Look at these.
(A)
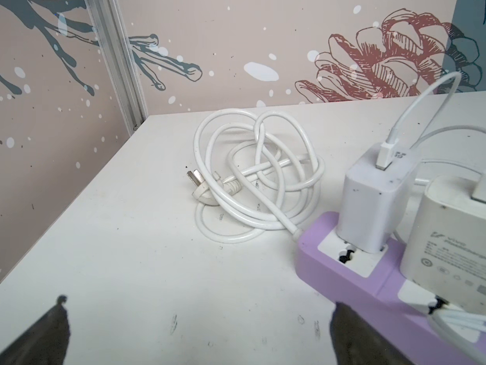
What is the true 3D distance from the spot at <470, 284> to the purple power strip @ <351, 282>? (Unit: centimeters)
5 centimetres
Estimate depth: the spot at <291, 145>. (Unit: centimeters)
37 centimetres
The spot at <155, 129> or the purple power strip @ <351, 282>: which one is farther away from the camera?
the spot at <155, 129>
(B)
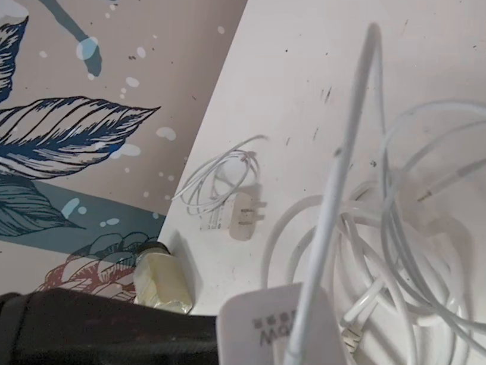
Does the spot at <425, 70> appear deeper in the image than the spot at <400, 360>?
yep
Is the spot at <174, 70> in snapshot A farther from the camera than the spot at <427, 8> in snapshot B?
yep
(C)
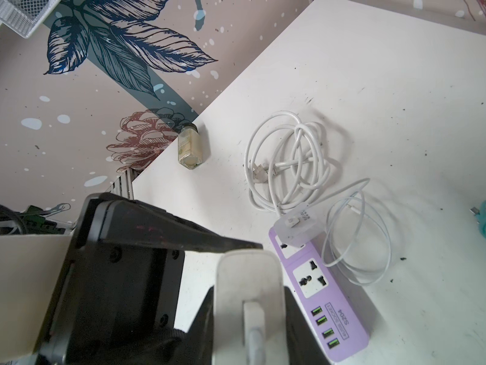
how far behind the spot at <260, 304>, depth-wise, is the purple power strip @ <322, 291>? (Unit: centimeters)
17 centimetres
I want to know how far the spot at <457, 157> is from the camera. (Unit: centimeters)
25 centimetres
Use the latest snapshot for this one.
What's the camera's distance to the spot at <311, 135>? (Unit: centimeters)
30 centimetres
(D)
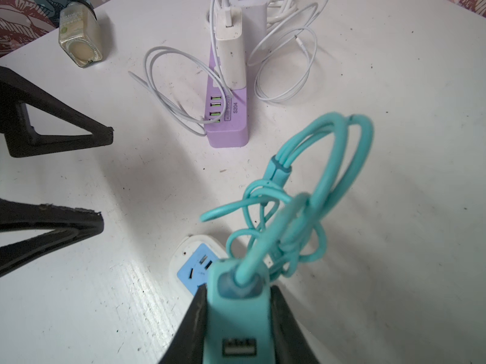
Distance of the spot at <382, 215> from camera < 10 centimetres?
nope
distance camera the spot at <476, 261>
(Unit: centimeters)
19 centimetres
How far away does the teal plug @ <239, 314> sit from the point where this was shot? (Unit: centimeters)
7 centimetres
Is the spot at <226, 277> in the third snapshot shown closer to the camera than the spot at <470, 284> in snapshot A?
yep
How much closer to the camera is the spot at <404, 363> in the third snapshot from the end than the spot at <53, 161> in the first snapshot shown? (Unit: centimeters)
11 centimetres
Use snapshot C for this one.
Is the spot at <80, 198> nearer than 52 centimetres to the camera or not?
nope
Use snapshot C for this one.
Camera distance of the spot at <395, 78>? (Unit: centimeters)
32 centimetres
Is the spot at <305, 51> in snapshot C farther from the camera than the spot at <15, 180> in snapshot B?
nope
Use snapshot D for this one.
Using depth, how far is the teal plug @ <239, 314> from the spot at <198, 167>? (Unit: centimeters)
19 centimetres
